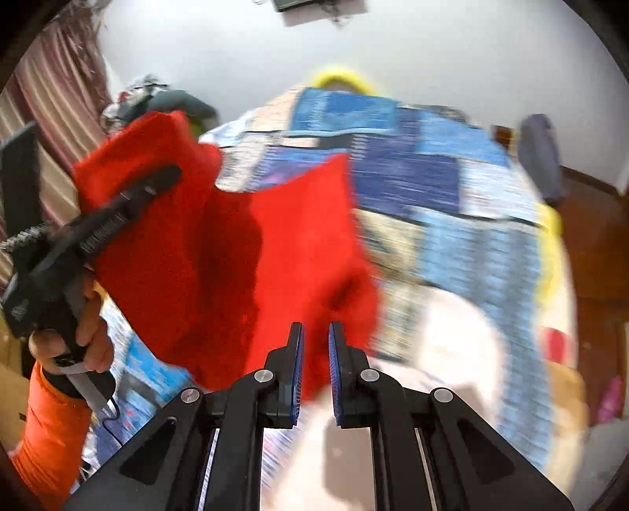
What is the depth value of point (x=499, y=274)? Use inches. Around 8.7 in.
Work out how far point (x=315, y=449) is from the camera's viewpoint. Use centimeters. Around 16.4 cm.
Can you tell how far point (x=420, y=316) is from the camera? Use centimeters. Point (x=420, y=316) sits about 20.9 cm away.
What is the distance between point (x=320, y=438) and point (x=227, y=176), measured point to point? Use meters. I'd say 0.526 m.
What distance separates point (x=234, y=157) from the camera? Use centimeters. Approximately 52.0 cm.
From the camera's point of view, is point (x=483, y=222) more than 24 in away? No
